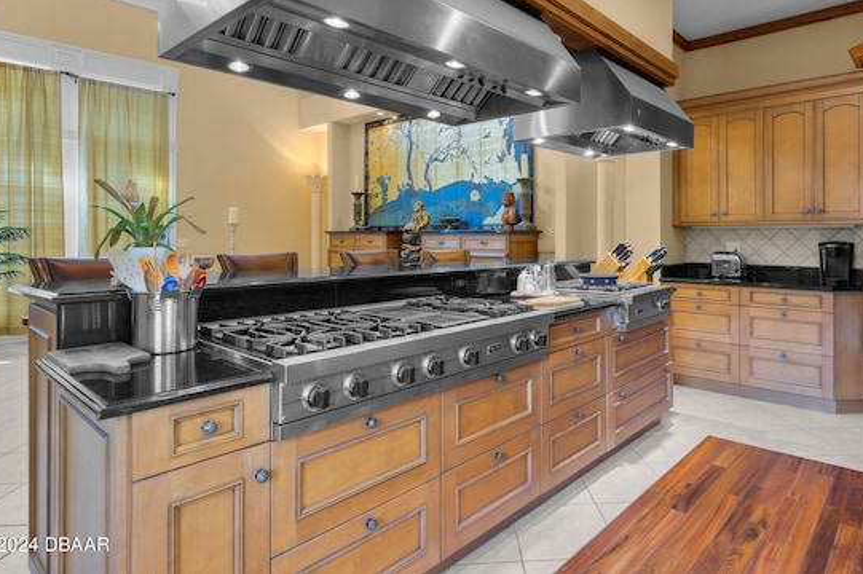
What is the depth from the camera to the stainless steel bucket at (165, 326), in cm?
149.8
